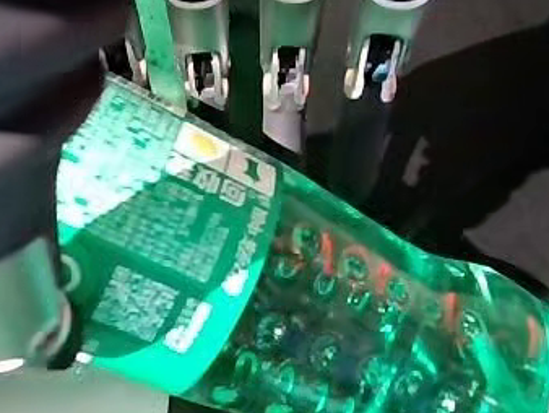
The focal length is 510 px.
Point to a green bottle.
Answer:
(327, 317)

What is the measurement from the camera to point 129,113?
0.323ft

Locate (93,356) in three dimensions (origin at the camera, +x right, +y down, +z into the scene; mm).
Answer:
(-35, 29, 95)

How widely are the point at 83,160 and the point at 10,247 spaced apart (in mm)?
37

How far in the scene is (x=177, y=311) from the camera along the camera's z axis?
0.318ft

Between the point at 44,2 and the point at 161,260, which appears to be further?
the point at 161,260

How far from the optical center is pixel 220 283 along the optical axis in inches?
3.92

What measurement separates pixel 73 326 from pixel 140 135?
0.124ft

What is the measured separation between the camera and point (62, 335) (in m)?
0.080

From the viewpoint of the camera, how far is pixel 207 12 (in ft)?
0.394

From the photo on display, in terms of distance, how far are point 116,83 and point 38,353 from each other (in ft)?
0.179

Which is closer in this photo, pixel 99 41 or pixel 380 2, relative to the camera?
pixel 99 41

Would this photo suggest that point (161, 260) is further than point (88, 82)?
Yes

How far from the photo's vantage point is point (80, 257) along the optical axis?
90mm

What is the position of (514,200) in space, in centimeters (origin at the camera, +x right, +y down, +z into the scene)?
(8.0, -0.2, 18.8)

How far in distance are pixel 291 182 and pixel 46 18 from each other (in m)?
0.075

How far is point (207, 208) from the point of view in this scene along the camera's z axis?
9.9cm

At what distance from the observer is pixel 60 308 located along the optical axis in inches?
2.98
